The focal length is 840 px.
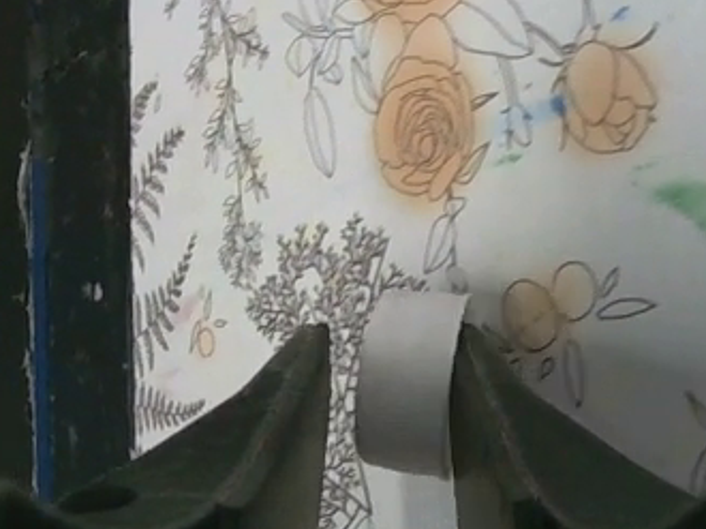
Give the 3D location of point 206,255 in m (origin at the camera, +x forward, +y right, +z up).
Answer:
(0.219, -0.037, 0.002)

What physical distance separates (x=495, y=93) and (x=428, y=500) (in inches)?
3.10

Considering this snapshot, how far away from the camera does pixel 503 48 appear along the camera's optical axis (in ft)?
0.483

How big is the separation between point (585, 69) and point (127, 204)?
0.165 meters

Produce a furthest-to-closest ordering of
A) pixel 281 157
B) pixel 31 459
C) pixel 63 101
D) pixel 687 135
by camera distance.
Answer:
pixel 31 459
pixel 63 101
pixel 281 157
pixel 687 135

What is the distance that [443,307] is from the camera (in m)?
0.148

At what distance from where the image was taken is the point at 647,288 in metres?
0.129

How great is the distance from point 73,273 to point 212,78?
10.1 centimetres

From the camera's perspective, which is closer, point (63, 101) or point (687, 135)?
point (687, 135)

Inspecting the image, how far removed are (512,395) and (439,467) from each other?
41mm

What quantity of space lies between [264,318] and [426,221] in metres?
0.057

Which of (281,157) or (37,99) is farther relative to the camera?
(37,99)

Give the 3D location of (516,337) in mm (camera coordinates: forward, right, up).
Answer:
(147, 29, -13)

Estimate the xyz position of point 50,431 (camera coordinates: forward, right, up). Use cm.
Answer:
(29.7, -10.4, -5.7)

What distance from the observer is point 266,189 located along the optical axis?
199mm

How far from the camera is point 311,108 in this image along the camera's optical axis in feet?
0.612

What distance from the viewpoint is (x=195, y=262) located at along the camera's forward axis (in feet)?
0.732

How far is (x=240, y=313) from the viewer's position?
208 mm

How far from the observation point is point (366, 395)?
14.1 cm

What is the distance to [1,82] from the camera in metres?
0.318

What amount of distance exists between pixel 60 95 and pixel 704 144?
8.90 inches

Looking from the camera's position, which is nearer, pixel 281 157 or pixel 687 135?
pixel 687 135

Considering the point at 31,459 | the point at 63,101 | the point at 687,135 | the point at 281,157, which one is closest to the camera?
the point at 687,135
